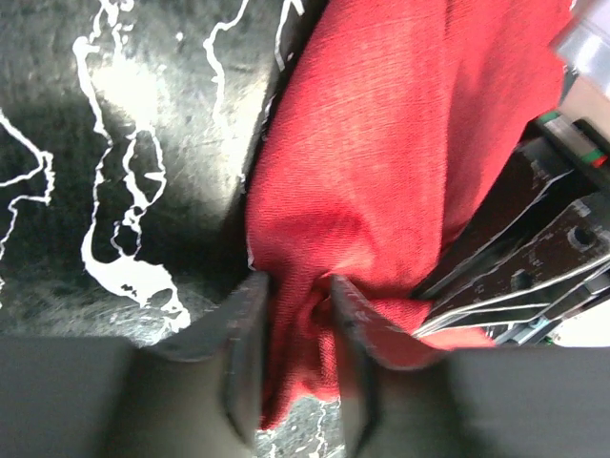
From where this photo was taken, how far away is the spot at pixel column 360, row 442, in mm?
75 millimeters

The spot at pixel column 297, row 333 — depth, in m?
0.142 meters

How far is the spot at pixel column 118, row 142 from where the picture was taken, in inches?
4.0 inches

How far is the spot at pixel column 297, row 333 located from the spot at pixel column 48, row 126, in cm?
10.2 centimeters

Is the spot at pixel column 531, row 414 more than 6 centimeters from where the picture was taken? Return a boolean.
false

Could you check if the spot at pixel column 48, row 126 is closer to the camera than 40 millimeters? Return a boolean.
false

